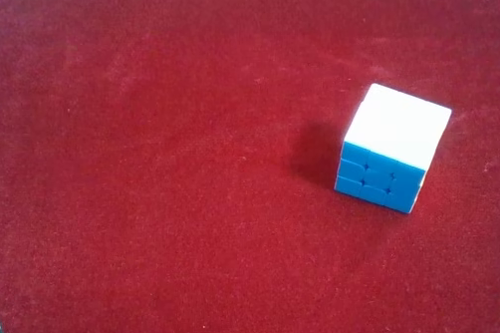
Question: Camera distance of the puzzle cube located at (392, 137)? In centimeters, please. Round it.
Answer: 39

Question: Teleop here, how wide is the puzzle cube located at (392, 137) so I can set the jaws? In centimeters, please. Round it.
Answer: 6

